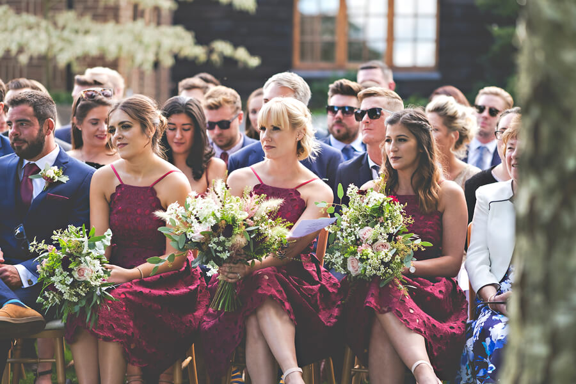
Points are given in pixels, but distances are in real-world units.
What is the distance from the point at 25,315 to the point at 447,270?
2.54 m

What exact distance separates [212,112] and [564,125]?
8719mm

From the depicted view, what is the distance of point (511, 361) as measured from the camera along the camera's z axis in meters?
3.13

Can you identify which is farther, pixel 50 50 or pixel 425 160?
pixel 50 50

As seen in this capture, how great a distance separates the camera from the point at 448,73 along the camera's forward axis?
26141mm

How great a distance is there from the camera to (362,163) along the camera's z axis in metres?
9.66

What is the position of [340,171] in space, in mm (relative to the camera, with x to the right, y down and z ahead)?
(397, -152, 9656)

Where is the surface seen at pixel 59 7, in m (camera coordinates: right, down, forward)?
(-4.17, -3.36, 23.39)

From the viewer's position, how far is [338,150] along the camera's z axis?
10422 mm

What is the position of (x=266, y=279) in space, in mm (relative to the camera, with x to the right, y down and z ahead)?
(-124, 504, 7414)

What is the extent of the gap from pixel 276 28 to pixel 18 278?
1910cm

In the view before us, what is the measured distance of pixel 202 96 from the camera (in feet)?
43.0

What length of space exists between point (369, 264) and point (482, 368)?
2.73 feet

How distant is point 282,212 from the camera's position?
318 inches

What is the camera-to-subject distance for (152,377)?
7559 mm

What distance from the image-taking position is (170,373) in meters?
7.89

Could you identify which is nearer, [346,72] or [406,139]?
[406,139]

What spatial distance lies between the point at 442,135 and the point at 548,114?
7683mm

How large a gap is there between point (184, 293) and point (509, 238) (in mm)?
1986

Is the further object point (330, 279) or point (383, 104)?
point (383, 104)

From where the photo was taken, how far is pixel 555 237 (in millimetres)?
2865

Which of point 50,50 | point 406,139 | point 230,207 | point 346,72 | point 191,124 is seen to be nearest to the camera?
point 230,207

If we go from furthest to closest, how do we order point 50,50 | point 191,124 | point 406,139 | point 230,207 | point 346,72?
point 346,72
point 50,50
point 191,124
point 406,139
point 230,207
